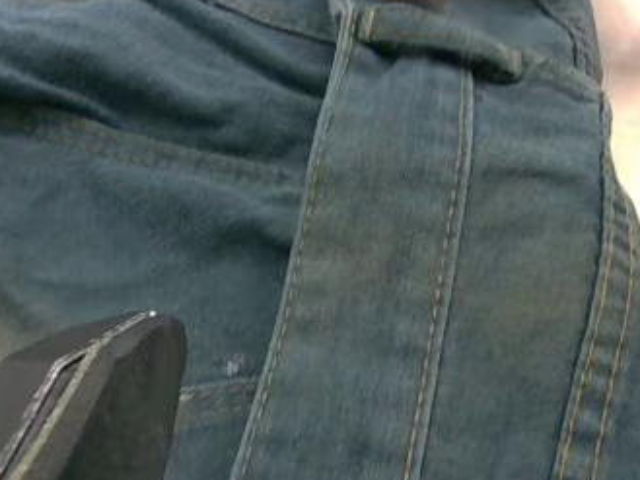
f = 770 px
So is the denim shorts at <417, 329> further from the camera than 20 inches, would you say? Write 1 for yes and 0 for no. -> 0
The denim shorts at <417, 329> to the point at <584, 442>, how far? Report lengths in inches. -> They're about 1.8 inches apart.
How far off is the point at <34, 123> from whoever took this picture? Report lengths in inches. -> Approximately 8.6 inches.
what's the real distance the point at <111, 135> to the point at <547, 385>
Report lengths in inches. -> Estimated: 5.3 inches.
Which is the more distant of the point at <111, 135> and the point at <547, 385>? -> Probably the point at <111, 135>.
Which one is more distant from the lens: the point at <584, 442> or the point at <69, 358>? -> That's the point at <584, 442>.
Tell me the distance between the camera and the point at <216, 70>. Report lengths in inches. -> I'd estimate 9.5 inches.
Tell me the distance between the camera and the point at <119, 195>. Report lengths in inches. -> It's 8.3 inches away.
